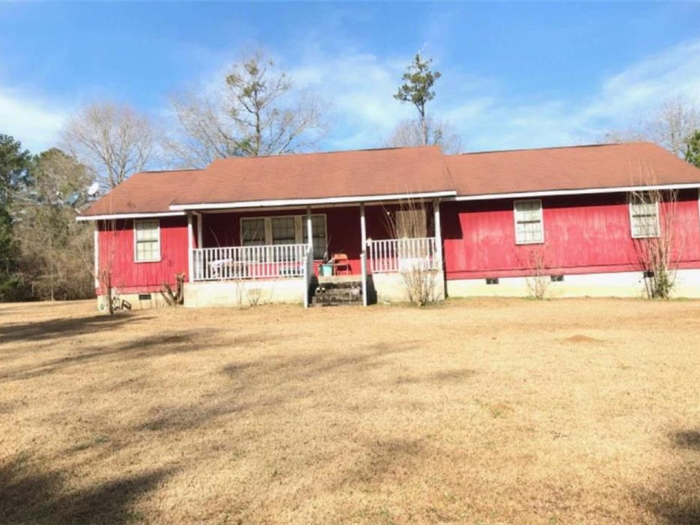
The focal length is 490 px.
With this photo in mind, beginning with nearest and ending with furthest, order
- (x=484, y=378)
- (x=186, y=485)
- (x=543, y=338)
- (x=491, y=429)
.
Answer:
(x=186, y=485), (x=491, y=429), (x=484, y=378), (x=543, y=338)

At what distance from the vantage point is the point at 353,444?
12.3 feet

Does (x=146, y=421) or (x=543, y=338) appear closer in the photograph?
(x=146, y=421)

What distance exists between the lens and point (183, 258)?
16.4m

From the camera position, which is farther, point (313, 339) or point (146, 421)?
point (313, 339)

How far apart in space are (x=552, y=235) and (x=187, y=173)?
546 inches

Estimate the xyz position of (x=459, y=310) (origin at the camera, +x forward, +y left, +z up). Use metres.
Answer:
(11.84, -2.65, -1.17)

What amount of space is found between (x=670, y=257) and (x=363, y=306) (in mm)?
9270

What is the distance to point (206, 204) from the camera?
1467 centimetres

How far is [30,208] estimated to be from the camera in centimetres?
3461

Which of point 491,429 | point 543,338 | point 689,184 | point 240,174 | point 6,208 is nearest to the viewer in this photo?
point 491,429

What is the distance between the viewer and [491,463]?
3343mm

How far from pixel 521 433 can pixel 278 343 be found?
4.93m

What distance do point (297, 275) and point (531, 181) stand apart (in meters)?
7.86

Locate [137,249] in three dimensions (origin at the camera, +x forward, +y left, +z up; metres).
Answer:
(16.47, 7.03, 0.42)

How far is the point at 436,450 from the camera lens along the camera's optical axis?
11.8 ft

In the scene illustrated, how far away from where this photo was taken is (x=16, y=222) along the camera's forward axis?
113 ft

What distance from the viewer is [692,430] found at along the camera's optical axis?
3.80 meters

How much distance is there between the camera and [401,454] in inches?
139

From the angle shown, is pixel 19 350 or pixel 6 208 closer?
pixel 19 350

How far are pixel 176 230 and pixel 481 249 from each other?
9.94 m

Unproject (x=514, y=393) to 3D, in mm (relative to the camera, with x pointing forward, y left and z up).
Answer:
(4880, -1644, -1306)

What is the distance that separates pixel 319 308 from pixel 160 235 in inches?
266
